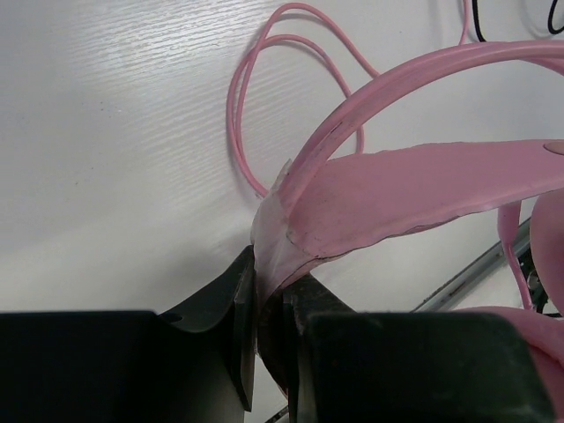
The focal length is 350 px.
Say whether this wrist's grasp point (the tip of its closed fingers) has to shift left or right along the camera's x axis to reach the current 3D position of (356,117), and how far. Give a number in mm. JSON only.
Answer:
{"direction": "right", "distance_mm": 28}

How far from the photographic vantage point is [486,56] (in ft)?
0.34

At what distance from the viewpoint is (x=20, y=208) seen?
0.20 meters

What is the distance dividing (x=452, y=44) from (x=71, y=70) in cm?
33.5

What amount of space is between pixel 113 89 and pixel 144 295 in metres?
0.14

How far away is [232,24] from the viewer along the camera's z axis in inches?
9.50

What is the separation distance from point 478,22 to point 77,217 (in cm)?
39.8

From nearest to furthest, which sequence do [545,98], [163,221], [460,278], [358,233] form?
[358,233] → [163,221] → [460,278] → [545,98]

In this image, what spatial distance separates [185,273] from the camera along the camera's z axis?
0.828 ft

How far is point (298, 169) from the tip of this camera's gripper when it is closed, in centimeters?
4.9

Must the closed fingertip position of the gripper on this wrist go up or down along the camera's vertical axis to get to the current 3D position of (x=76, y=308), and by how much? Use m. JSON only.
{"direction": "down", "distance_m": 0.044}

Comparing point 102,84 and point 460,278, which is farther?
point 460,278

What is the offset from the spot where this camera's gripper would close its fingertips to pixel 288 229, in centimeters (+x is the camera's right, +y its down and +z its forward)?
(0.7, -1.2, -4.6)

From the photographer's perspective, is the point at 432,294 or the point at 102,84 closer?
the point at 102,84

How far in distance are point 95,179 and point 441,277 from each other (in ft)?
1.16

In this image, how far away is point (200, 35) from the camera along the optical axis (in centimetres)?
23.3

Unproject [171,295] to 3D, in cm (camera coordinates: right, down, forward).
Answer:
(-8.2, 5.8, 25.0)

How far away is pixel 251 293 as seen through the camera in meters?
0.11

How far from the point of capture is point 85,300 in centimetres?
22.5

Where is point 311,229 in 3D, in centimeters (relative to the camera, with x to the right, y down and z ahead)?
(0.8, 0.4, 10.2)

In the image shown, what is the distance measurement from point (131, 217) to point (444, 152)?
19.5cm

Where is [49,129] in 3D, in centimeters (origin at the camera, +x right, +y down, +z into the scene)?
(-13.9, -5.2, 20.3)

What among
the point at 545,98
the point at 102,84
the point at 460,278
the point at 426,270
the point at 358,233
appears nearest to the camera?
the point at 358,233

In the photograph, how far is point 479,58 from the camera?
0.342ft

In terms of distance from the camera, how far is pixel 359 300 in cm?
33.3

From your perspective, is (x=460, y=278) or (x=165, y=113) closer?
(x=165, y=113)

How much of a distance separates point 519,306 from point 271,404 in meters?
0.37
